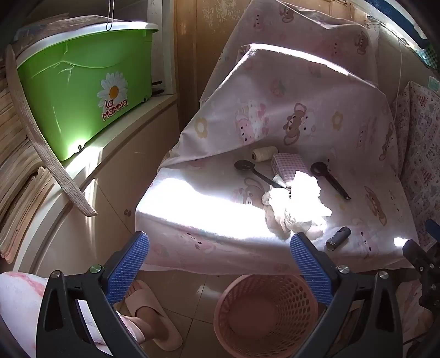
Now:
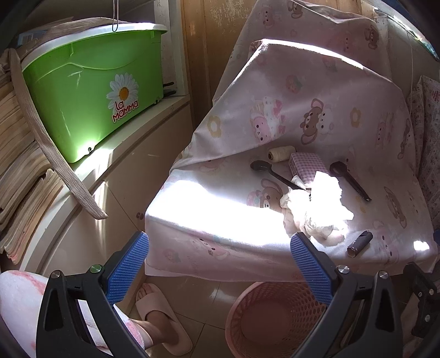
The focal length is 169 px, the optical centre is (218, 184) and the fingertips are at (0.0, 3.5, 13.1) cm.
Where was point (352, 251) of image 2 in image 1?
[330, 245]
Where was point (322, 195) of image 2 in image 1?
[301, 193]
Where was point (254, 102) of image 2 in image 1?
[239, 104]
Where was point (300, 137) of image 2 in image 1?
[283, 138]
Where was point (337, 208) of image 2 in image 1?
[316, 205]
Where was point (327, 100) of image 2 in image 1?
[310, 104]
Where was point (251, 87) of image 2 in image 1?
[237, 90]
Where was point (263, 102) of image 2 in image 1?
[248, 105]
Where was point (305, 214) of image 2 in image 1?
[285, 210]
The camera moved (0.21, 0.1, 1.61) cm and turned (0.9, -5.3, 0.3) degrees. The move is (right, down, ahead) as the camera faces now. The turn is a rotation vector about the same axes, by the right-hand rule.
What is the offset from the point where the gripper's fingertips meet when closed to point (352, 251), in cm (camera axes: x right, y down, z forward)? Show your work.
Same point in image 1: (330, 245)
Lens distortion: too large to triangulate
Estimated depth ≈ 14.1 cm
Right of the camera ≈ 15.7 cm
Down from the camera ≈ 8.0 cm
Offset = (right, down, depth) − fingertips = (15.7, 8.0, 14.1) − (0.0, 3.5, 13.1) = (15.7, 4.5, 1.0) cm
Between the fingers? no
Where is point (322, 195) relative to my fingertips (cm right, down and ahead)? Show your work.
Same point in image 1: (301, 193)
Lens distortion: too large to triangulate
Estimated depth ≈ 18.0 cm
Right of the camera ≈ 12.7 cm
Down from the camera ≈ 1.4 cm
Offset = (right, down, depth) − fingertips = (12.7, 1.4, 18.0) − (0.0, 3.5, 13.1) = (12.7, -2.1, 4.9) cm
Between the fingers? no
